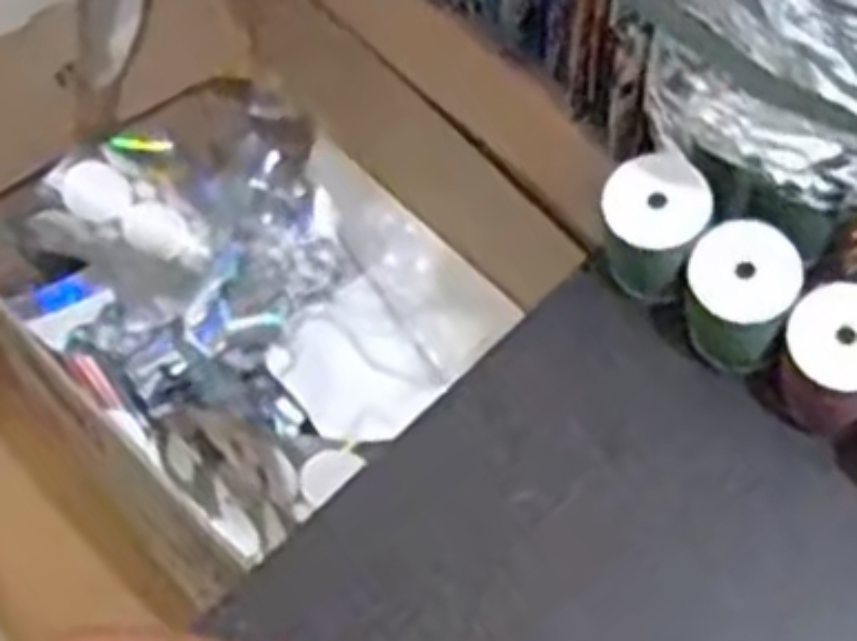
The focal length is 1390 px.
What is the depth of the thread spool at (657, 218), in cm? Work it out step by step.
Opposite edges: (656, 152), (656, 305)
Real size ≈ 8.0 cm
Size in pixels = 305 - 152 = 153 px
Depth = focal length × real size / size in pixels = 1390 × 8.0 / 153 = 72.7 cm
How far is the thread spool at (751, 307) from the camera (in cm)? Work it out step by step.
Opposite edges: (745, 218), (745, 376)
Real size ≈ 8.1 cm
Size in pixels = 376 - 218 = 158 px
Depth = focal length × real size / size in pixels = 1390 × 8.1 / 158 = 71.3 cm
